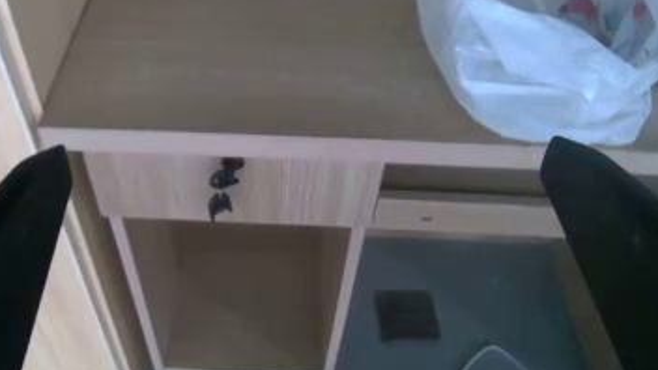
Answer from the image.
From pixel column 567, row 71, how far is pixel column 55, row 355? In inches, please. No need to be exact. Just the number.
27
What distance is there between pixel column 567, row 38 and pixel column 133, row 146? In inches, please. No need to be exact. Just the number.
14
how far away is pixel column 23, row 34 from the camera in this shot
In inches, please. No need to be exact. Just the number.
18
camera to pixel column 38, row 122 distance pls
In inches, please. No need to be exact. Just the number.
19
